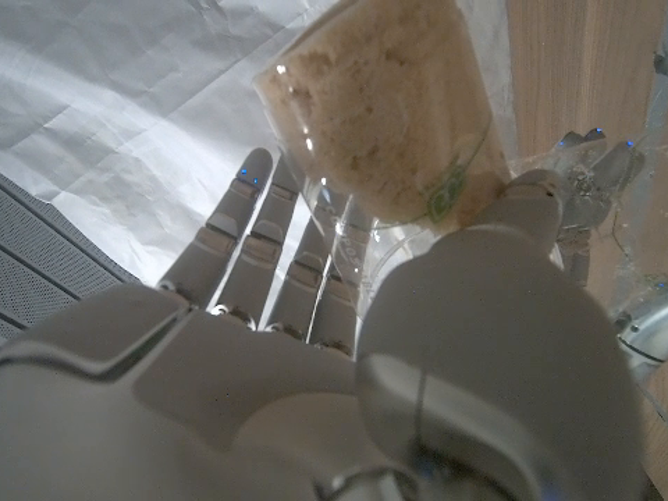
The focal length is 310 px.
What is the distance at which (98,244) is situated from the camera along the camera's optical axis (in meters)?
0.61

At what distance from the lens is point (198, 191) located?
1.985 ft

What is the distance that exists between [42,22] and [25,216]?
1.03 m

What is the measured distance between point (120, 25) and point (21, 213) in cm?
110.5

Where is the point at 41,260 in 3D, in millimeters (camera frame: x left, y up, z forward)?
(1145, -37, 1090)

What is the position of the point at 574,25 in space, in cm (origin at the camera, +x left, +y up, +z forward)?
(-25.9, 22.6, 37.7)

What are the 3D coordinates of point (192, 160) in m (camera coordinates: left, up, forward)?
(0.261, 0.152, 0.547)

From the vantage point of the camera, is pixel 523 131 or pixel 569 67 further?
pixel 523 131

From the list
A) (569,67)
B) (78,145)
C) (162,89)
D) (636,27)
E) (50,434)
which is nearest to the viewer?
(50,434)

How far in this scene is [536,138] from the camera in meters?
0.54

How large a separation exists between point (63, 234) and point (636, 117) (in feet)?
5.46

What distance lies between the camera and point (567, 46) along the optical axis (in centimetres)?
39.9

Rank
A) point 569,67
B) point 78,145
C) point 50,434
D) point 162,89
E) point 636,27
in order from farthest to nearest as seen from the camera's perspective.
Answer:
point 78,145 > point 162,89 > point 569,67 > point 636,27 > point 50,434

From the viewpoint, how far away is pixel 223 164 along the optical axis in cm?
53.9

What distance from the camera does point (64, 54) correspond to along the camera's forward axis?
428 millimetres

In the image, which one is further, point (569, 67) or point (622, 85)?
point (569, 67)

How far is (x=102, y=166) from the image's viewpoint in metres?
0.55

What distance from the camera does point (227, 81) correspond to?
47.5 centimetres

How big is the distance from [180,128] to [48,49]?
0.20 meters

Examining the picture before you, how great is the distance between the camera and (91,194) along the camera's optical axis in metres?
0.56

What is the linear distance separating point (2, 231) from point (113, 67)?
3.458 ft

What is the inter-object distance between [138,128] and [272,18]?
27.4cm

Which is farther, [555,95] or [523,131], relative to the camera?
[523,131]
